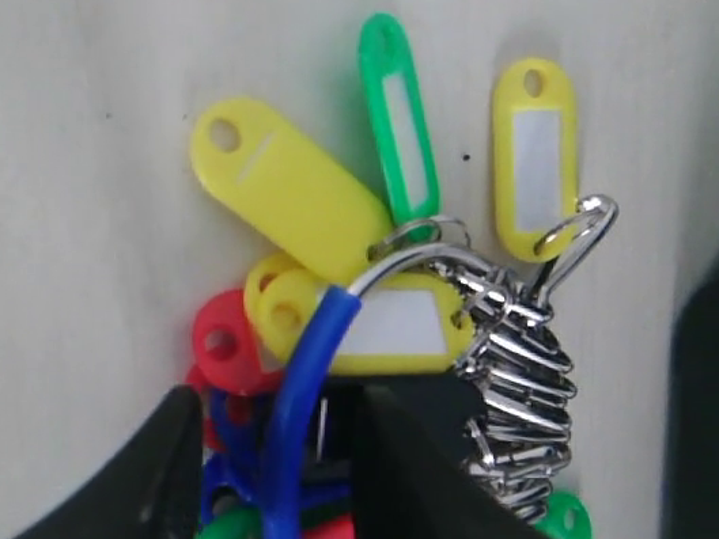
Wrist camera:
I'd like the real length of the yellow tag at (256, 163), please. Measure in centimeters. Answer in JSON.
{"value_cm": 4.3}
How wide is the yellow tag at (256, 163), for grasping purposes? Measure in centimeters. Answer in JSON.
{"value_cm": 2.1}
